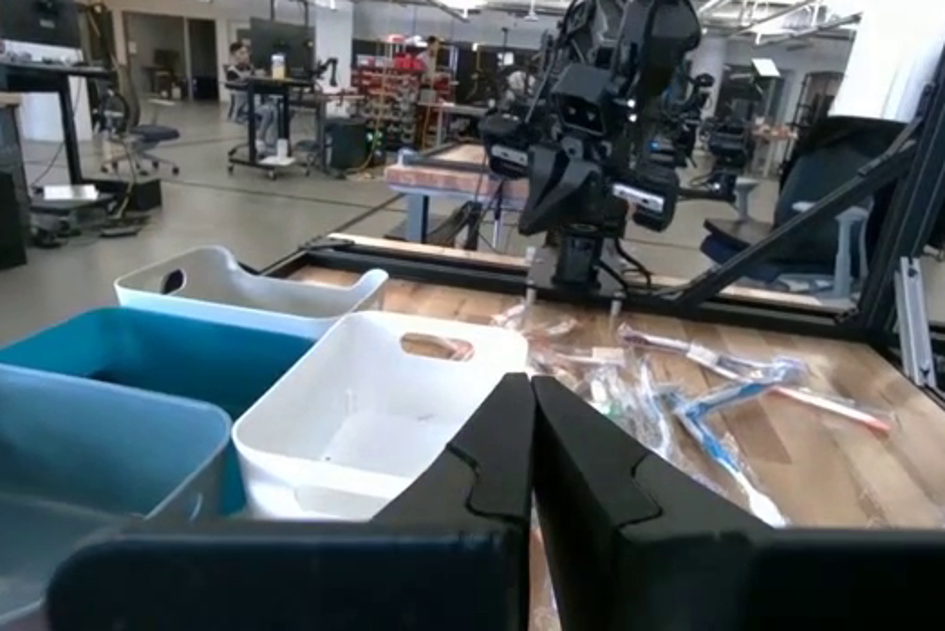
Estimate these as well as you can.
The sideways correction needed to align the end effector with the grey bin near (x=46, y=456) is 26.0 cm left.
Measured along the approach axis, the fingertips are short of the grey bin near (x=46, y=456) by 18.8 cm.
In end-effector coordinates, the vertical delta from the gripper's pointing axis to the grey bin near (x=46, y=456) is 13.8 cm down.
